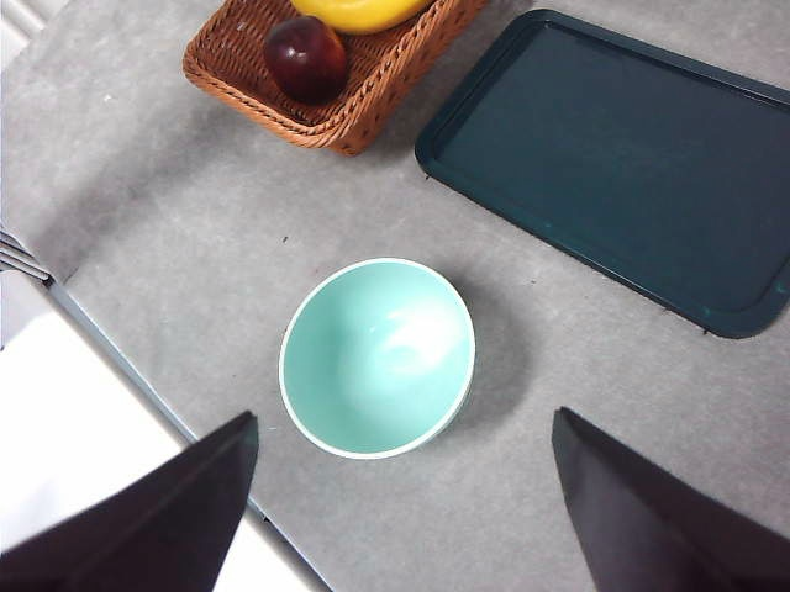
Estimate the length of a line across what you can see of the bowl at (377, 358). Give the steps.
Physical size ≈ 11.9 cm
Edges: (376, 259), (376, 459)
Size in the image = 459 - 259 = 200 px
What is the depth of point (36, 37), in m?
0.669
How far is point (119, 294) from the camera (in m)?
0.474
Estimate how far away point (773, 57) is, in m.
0.373
